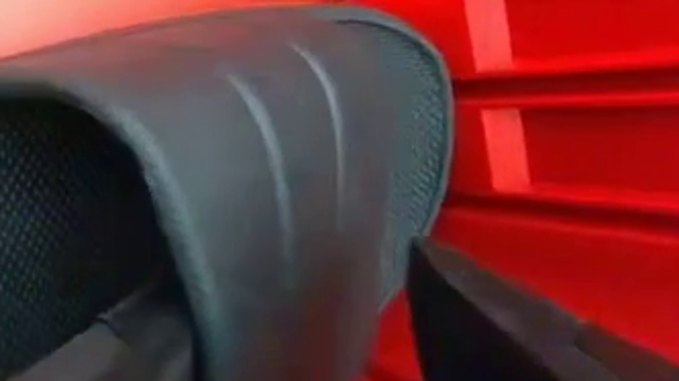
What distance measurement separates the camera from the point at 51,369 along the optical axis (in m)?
0.06

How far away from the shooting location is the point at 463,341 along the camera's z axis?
0.09m

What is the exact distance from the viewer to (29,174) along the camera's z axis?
0.374 ft

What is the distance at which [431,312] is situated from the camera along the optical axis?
0.317 feet

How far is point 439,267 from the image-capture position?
0.10 metres

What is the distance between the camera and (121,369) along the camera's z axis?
0.203 ft

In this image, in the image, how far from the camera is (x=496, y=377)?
79mm

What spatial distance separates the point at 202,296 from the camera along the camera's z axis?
3.12 inches
